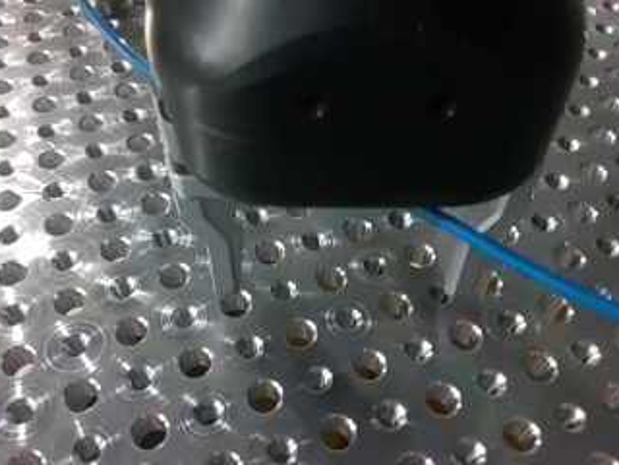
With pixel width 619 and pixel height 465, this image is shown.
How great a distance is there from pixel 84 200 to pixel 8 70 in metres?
0.075

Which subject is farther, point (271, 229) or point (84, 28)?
point (84, 28)

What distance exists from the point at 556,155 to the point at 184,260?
130 millimetres

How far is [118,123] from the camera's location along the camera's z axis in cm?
20.6

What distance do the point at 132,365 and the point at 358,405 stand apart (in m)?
0.059

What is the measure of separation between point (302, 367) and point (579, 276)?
87 millimetres

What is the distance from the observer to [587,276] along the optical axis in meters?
0.175

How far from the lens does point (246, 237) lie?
0.585ft

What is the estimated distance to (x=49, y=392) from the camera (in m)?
0.145

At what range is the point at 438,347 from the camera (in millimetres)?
158

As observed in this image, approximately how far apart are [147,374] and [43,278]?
0.144 ft

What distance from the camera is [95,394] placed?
14.8cm

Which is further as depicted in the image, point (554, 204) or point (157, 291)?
point (554, 204)

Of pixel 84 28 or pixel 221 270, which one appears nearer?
pixel 221 270

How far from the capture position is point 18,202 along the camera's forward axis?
182 mm

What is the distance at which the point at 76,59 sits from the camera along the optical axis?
0.227 metres

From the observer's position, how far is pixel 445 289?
16.9 centimetres

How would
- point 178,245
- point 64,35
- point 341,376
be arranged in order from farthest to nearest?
point 64,35, point 178,245, point 341,376

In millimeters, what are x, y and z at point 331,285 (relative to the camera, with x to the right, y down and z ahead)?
(7, 16, 172)

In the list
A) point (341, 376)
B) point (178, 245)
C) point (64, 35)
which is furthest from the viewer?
point (64, 35)

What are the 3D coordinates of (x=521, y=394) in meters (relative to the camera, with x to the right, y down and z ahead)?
(0.054, 0.041, 0.151)

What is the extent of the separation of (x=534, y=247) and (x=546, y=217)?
14 millimetres

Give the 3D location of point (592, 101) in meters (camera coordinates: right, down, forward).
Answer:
(0.106, -0.049, 0.224)
